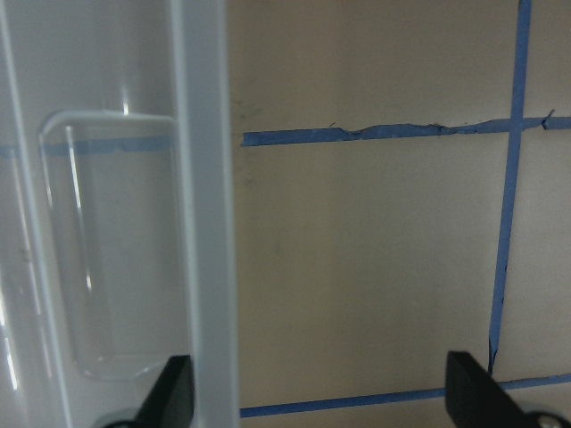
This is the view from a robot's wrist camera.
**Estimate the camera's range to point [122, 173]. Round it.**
About 30 centimeters.

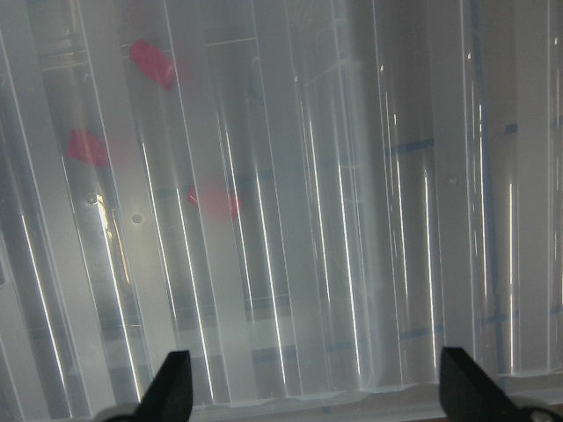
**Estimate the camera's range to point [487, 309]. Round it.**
About 53 centimeters.

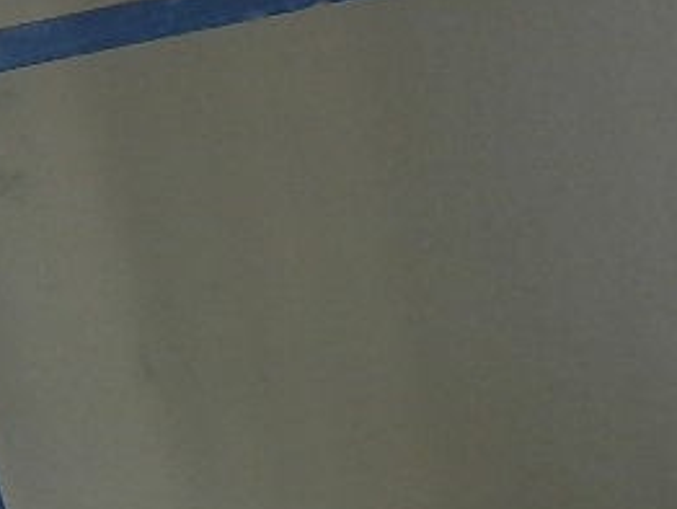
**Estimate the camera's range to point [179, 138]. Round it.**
About 31 centimeters.

